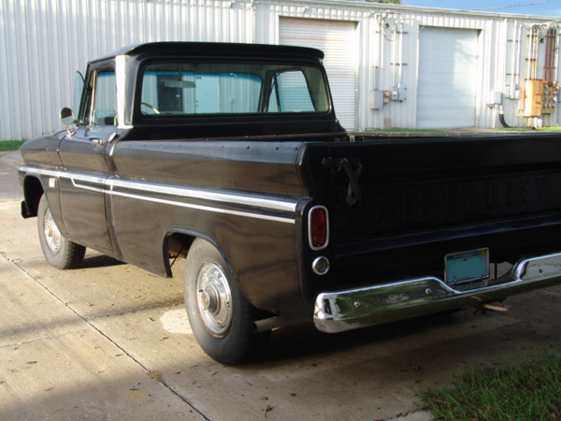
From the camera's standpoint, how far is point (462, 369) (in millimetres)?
3648

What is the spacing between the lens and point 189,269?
3.90 meters

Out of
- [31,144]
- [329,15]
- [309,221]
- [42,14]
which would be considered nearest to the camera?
[309,221]

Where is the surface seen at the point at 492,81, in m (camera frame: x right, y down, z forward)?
(8.00, -4.86, 24.38)

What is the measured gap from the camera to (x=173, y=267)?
6035mm

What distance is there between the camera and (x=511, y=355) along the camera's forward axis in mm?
3824

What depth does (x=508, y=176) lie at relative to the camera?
3656 mm

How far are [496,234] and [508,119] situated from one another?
74.7ft

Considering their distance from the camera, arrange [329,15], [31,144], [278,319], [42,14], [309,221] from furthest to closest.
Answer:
[329,15], [42,14], [31,144], [278,319], [309,221]

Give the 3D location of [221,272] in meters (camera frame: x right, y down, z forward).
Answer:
(-0.33, 0.35, 3.64)

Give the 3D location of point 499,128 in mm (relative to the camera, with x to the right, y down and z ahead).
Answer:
(8132, -3034, 23922)

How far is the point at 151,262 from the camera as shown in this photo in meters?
4.21

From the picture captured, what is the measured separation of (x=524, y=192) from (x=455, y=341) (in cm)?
105

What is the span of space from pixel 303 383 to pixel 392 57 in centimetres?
2011

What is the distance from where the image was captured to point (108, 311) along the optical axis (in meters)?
4.77

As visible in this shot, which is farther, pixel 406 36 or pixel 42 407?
pixel 406 36

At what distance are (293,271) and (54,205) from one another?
326 centimetres

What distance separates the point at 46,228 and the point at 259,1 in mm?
15256

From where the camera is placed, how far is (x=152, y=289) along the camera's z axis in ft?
17.4

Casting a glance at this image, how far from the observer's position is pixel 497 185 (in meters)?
3.62

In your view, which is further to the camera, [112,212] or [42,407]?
[112,212]

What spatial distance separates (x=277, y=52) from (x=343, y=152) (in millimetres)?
2587

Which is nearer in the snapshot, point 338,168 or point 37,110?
point 338,168
